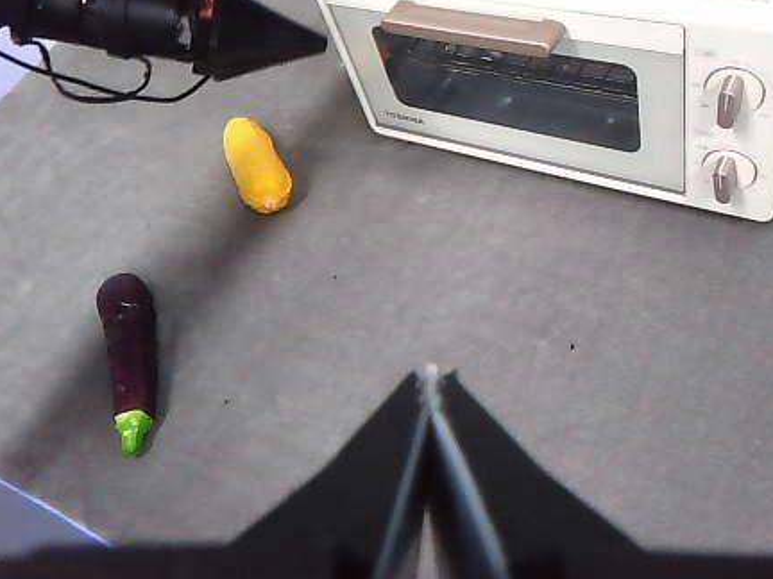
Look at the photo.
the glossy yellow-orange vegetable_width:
5 cm
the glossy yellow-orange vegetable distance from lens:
75 cm
